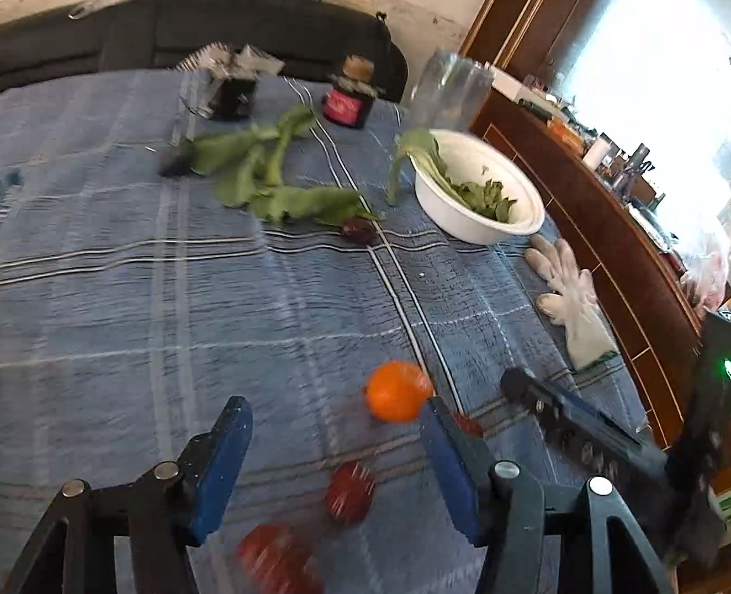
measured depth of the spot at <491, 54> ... 0.886 meters
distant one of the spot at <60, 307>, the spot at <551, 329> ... the spot at <551, 329>
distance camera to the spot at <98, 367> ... 0.131 meters
